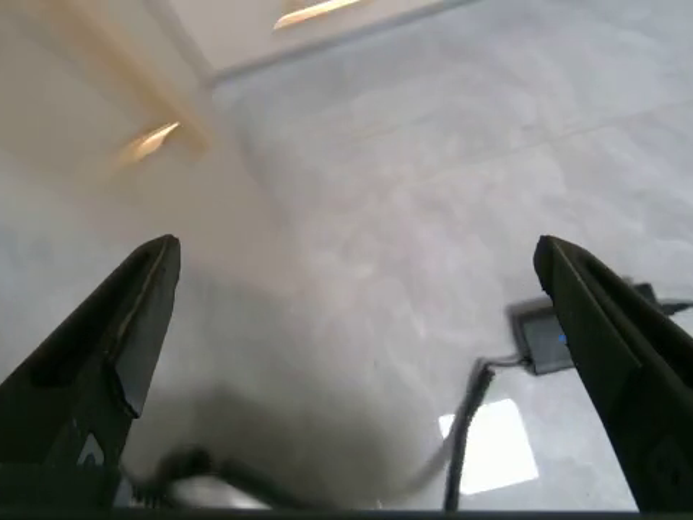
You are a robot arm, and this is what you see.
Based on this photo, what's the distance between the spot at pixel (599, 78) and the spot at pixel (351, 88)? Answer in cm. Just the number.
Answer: 39.9
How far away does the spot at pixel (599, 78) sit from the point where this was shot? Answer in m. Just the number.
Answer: 0.768
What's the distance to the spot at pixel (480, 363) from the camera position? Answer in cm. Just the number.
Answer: 73.3
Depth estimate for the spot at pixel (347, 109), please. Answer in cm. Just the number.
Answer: 80.5
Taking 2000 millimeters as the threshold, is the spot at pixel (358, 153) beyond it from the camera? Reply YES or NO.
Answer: NO
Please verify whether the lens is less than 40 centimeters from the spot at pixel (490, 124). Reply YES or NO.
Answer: NO
